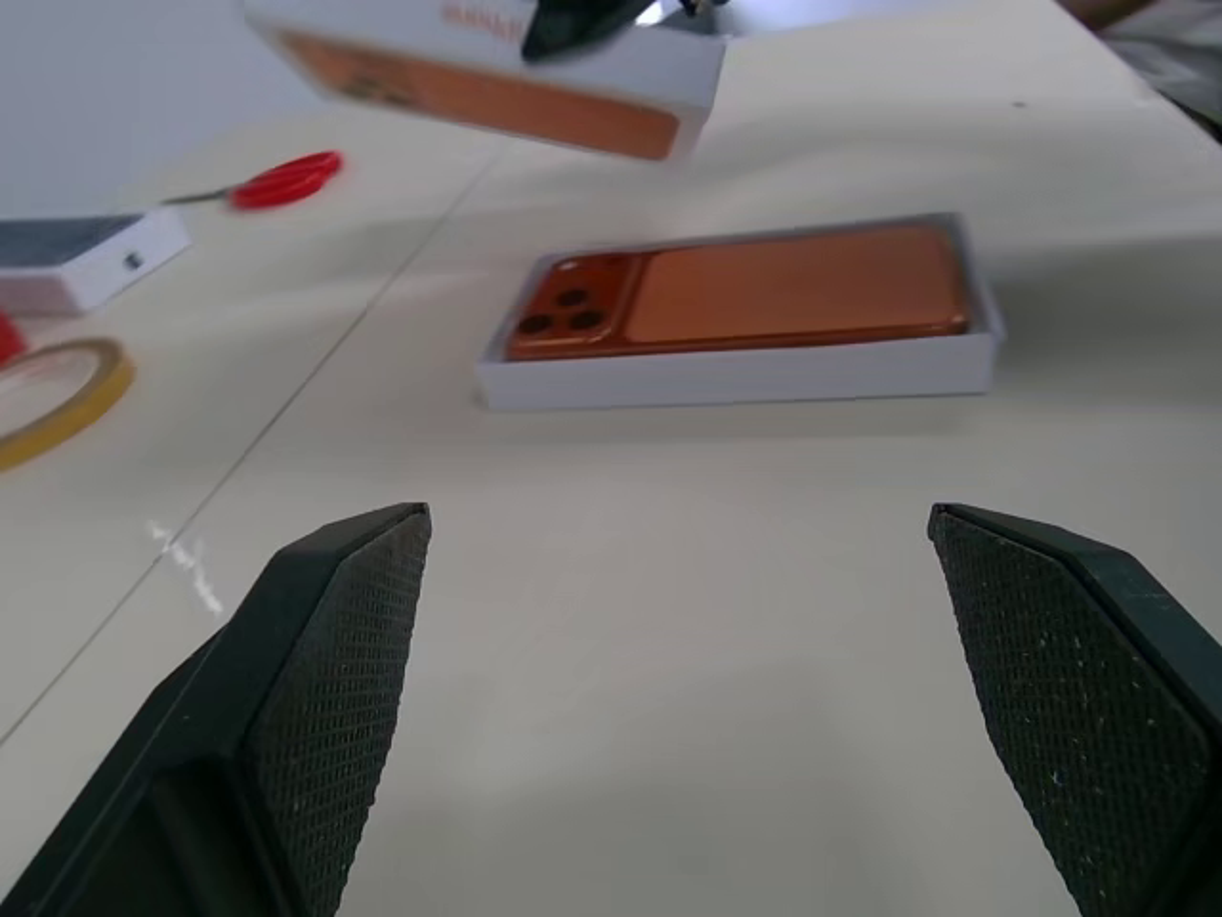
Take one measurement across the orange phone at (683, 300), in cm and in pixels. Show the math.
True span ~ 15.4 cm
Edge pixels: (522, 314), (963, 276)
Span in the image = sqrt((963 - 522)**2 + (314 - 276)**2) = 443 px
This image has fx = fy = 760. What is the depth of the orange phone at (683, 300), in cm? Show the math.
Distance from the camera = focal length * true span / span in the image = 760 * 15.4 / 443 = 26.4 cm
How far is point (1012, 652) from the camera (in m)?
0.083
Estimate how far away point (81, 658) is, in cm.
22.6
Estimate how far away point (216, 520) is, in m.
0.264
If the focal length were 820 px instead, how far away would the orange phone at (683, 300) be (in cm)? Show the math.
Distance from the camera = focal length * true span / span in the image = 820 * 15.4 / 443 = 28.5 cm
